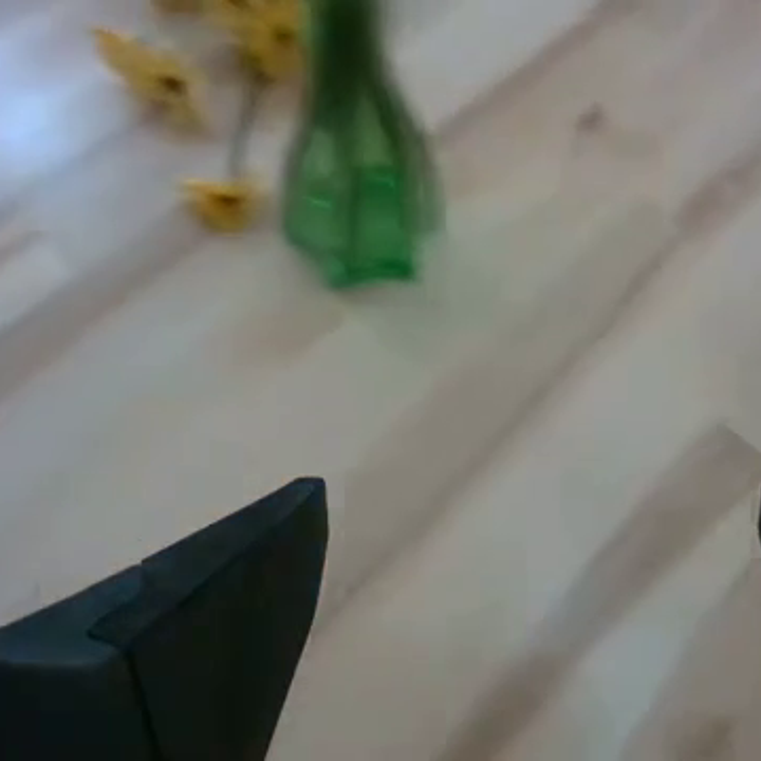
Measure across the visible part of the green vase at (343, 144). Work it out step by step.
Actual span ~ 4.7 cm
Opposite edges: (292, 144), (425, 144)
Span in pixels = 425 - 292 = 133 px
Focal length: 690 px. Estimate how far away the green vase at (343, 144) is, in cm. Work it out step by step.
Distance from the camera = focal length * actual span / span in pixels = 690 * 4.7 / 133 = 24.4 cm
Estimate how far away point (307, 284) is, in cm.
27.7
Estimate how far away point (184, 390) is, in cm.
25.5
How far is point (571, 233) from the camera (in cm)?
29.9
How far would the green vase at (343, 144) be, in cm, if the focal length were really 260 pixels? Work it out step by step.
Distance from the camera = focal length * actual span / span in pixels = 260 * 4.7 / 133 = 9.2 cm
